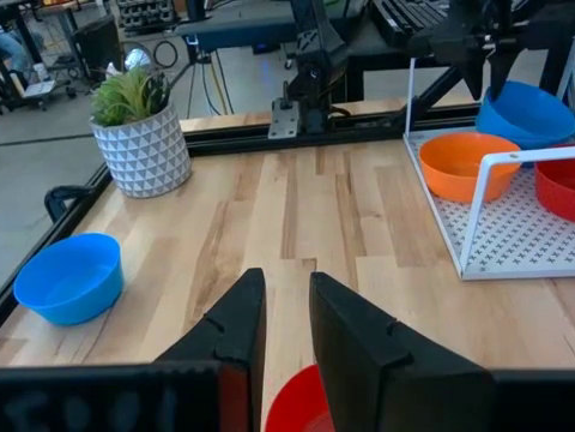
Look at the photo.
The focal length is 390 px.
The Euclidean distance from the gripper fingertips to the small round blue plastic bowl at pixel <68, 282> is 43.9 centimetres.
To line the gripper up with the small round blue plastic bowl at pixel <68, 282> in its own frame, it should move 24.0 centimetres left and 17.9 centimetres down.
